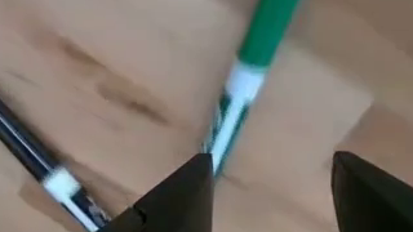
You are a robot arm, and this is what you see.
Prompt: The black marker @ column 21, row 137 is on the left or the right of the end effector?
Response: left

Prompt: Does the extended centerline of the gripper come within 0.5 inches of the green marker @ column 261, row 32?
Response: nope

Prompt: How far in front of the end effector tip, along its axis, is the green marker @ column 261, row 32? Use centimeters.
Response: 3.5 centimeters

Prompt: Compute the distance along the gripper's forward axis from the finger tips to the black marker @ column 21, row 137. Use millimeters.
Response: 62 millimeters

